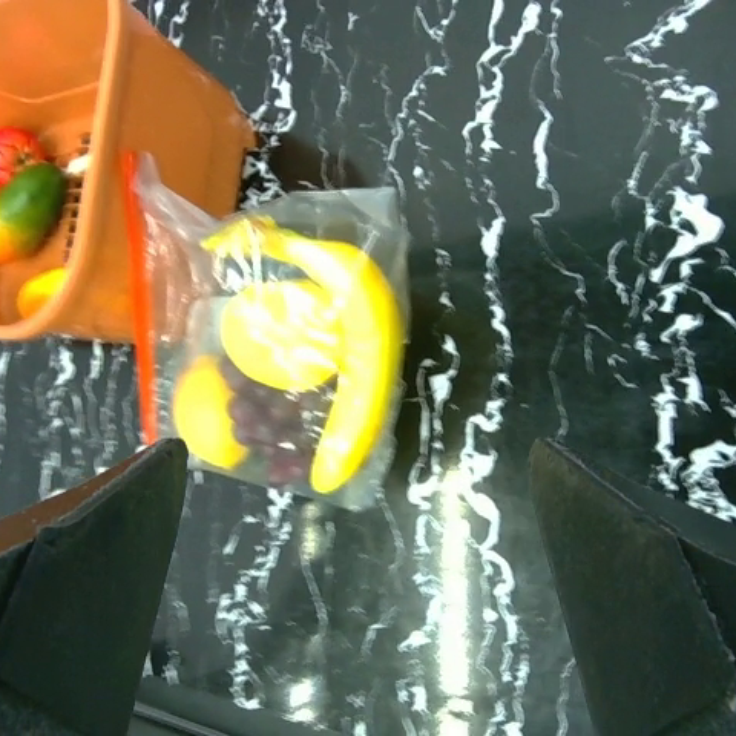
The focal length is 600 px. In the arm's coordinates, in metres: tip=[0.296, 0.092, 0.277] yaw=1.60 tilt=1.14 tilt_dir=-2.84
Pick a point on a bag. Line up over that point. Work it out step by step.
Bag: at (289, 361)
Going straight down, the gripper lands at: (576, 476)
Error right in the image ≈ -0.141 m
Error up in the image ≈ 0.069 m
Image right, in the arm's axes = (cos(yaw), sin(yaw)) = (cos(1.60), sin(1.60)) = (-0.029, 1.000)
Image up, in the arm's axes = (-sin(yaw), cos(yaw)) = (-1.000, -0.029)
Move = error right × image right + error up × image up = -0.141 × (-0.029, 1.000) + 0.069 × (-1.000, -0.029) = (-0.065, -0.143) m
Goal = tip + move = (0.296, 0.092) + (-0.065, -0.143) = (0.231, -0.051) m
Distance to move = √((-0.065)² + (-0.143)²) = 0.157 m
Already lined up (within 0.02 m)? 0.157 ≥ 0.02, so no
